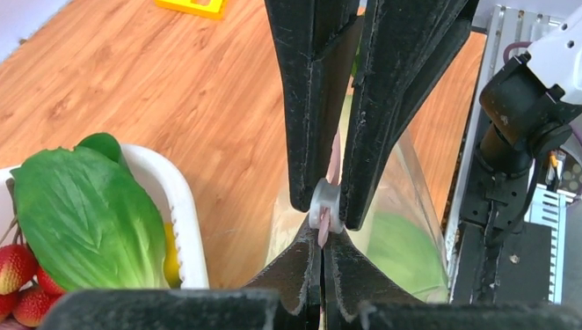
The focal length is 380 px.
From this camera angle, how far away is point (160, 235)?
1.107ft

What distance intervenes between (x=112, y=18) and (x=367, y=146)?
28.04 inches

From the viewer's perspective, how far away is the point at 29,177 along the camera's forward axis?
0.990 feet

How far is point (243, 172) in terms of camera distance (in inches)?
19.38

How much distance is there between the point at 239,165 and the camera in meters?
0.498

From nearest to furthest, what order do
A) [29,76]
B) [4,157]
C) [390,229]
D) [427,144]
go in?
1. [390,229]
2. [427,144]
3. [4,157]
4. [29,76]

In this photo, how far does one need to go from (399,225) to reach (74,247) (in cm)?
24.8

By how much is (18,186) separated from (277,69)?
371 mm

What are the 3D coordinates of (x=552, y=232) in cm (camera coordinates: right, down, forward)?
(30.0, 7.8, 40.5)

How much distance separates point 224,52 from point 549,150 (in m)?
0.472

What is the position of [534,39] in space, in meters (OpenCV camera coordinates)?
(0.385, -0.200, 0.569)

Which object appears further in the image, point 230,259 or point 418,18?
point 230,259

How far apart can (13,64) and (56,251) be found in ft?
1.559

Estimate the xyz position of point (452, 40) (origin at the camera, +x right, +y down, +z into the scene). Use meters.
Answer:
(0.053, -0.041, 0.122)

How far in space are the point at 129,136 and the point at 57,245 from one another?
0.848 ft

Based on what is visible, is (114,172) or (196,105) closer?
(114,172)

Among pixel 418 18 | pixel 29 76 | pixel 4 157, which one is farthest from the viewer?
pixel 29 76

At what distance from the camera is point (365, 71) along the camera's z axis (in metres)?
0.087

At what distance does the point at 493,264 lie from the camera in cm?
39.3

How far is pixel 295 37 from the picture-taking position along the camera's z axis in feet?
0.287

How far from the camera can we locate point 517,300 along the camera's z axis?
14.63 inches

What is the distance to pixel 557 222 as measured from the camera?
41.2cm
